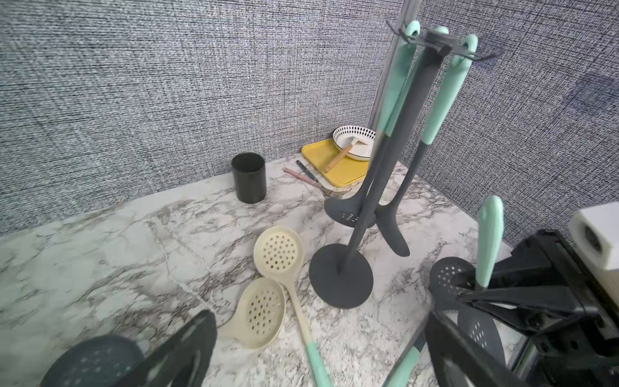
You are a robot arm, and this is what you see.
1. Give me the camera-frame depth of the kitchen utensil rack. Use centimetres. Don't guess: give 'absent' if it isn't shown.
Approximately 30.1 cm
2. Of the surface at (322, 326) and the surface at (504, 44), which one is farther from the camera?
The surface at (504, 44)
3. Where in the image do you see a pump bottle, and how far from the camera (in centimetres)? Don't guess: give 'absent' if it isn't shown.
absent
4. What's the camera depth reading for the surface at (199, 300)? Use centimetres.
Approximately 38.7 cm
